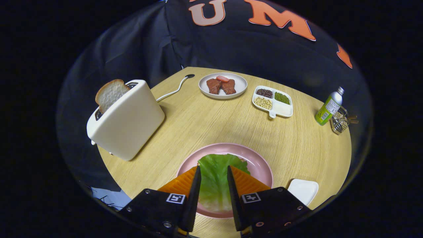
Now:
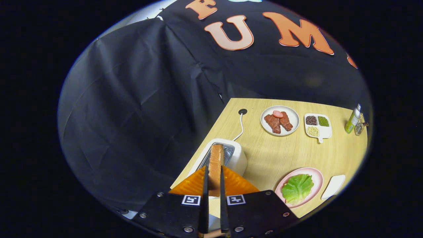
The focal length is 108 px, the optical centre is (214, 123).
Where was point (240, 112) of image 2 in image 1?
[186, 76]
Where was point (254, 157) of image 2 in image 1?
[175, 116]
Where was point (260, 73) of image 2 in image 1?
[224, 47]
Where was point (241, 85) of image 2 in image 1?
[204, 58]
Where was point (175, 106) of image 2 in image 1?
[134, 70]
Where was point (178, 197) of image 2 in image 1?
on the gripper
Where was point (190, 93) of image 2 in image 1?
[153, 60]
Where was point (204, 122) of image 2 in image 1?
hidden
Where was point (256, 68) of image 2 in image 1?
[221, 41]
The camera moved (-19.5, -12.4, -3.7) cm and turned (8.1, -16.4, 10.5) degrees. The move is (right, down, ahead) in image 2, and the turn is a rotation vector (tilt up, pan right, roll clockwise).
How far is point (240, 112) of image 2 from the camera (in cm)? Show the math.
Same point in image 1: (186, 76)
Lens distortion: too large to triangulate
Depth ≈ 65.7 cm
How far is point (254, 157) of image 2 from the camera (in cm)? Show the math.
Same point in image 1: (175, 116)
Lens distortion: too large to triangulate
Depth ≈ 41.6 cm
